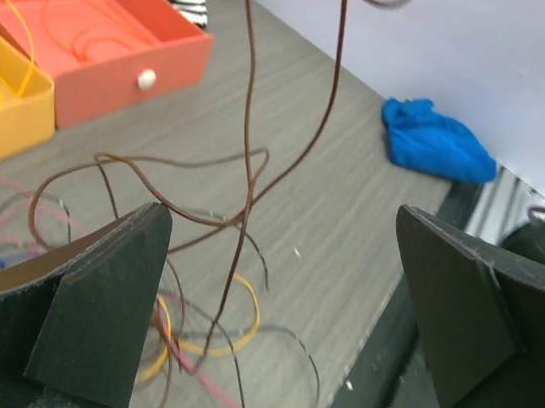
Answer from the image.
Depth check: is the red tray seen at 105,31 closer to or farther from the camera than the yellow tray seen at 6,129 is? Pick closer or farther.
A. farther
B. closer
A
Within the camera frame, is the yellow tray seen at 6,129 situated up or down from the red tray seen at 105,31?
A. up
B. down
B
Is the gripper to the left or right of the yellow tray seen at 6,129 in the image?
A. right
B. left
A
The red tray seen at 105,31 must be brought in line with the gripper. Does it move left or right in the image?
A. left
B. right
B
